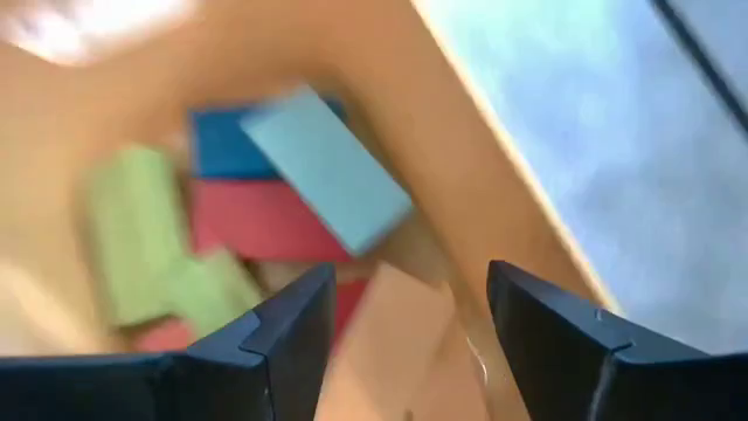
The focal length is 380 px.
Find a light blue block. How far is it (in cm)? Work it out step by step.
Pixel: (346, 187)
Edges: (273, 104), (386, 232)
Size in pixels = sqrt((386 - 273)**2 + (232 - 104)**2) = 171 px
Real size ~ 5.7 cm
Depth = focal length * real size / size in pixels = 380 * 5.7 / 171 = 12.7 cm
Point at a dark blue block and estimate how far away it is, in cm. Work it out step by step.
Pixel: (229, 159)
Edges: (231, 108), (237, 179)
Size in pixels = sqrt((237 - 231)**2 + (179 - 108)**2) = 71 px
Real size ~ 2.6 cm
Depth = focal length * real size / size in pixels = 380 * 2.6 / 71 = 13.9 cm
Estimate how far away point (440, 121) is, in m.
0.119
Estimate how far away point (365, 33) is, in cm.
12.6
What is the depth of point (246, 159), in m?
0.133
